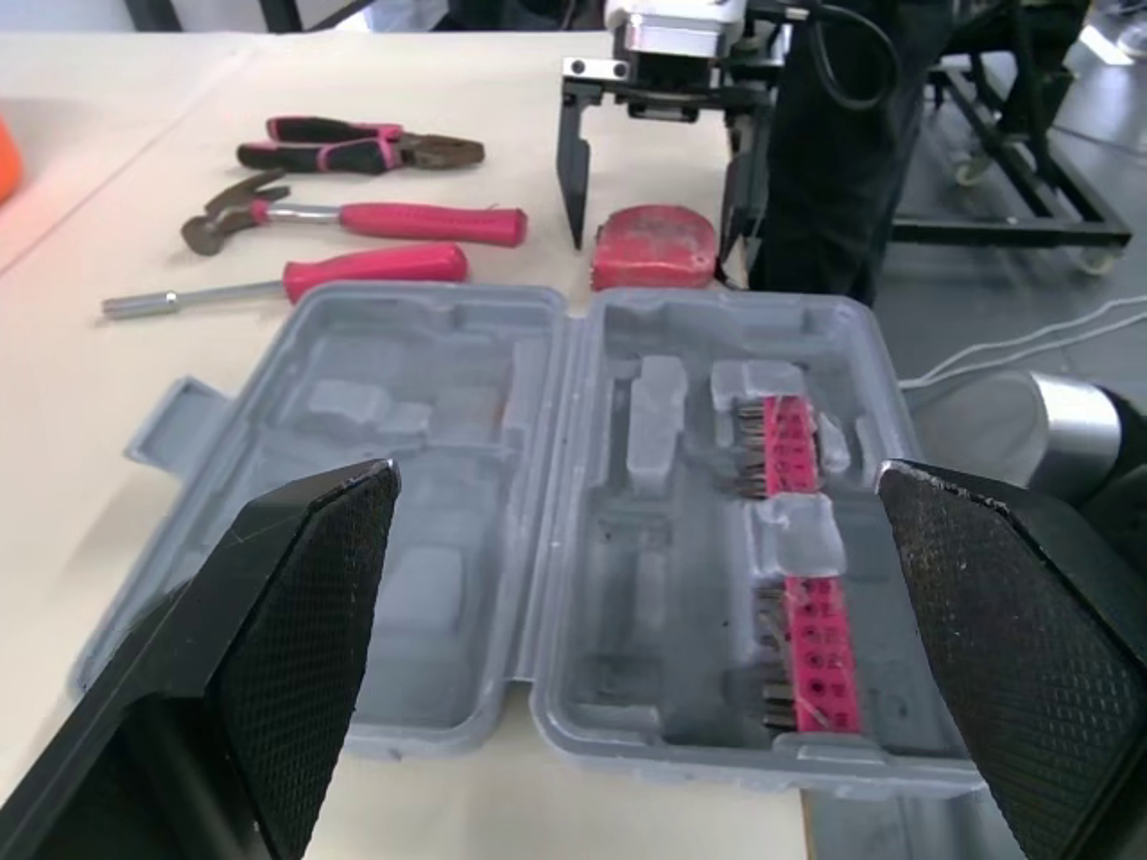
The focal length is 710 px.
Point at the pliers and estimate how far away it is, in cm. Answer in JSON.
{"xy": [309, 144], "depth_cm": 46.1}
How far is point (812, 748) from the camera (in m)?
0.173
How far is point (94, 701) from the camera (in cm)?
5.5
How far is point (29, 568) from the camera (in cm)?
23.6
